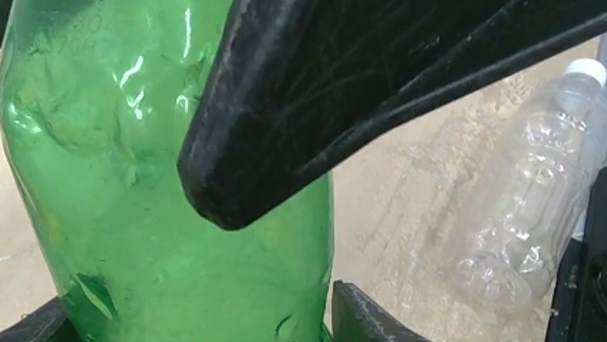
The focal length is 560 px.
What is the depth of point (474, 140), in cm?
42.5
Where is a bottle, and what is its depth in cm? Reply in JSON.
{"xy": [508, 239], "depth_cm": 31.7}
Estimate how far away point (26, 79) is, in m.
0.08
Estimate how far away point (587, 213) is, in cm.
39.4
